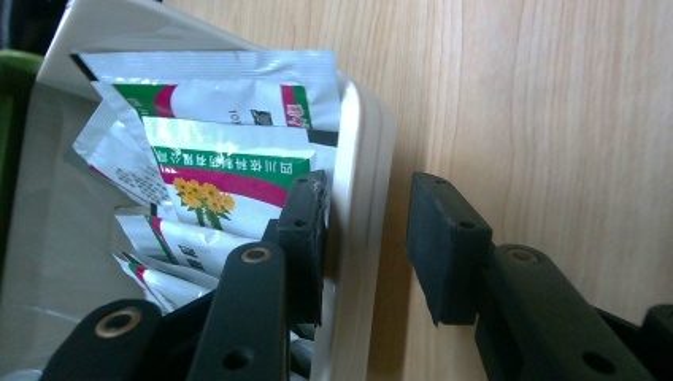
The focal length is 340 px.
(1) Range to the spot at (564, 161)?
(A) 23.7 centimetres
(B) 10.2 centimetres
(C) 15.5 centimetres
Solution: (B) 10.2 centimetres
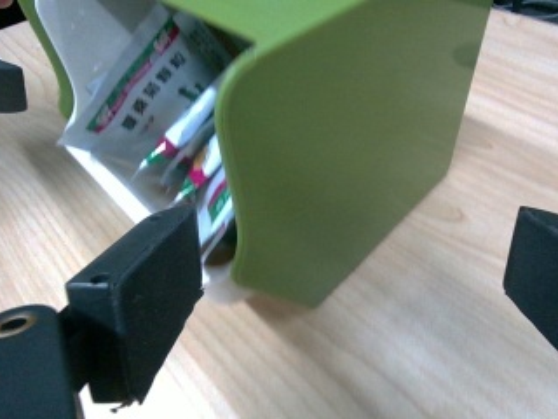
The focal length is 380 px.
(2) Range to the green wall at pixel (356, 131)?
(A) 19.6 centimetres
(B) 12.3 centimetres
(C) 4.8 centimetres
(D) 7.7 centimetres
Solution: (B) 12.3 centimetres
